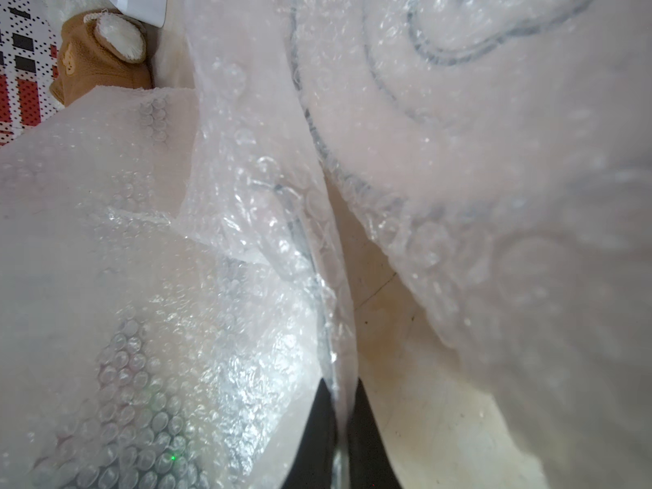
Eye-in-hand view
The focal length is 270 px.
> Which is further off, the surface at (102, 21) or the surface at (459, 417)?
surface at (102, 21)
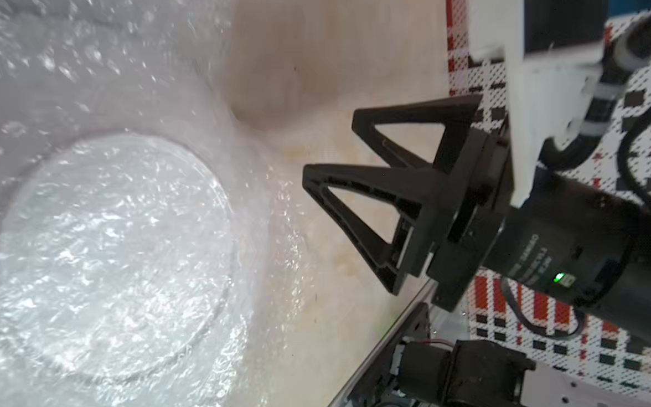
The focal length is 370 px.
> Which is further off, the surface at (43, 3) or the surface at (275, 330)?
surface at (275, 330)
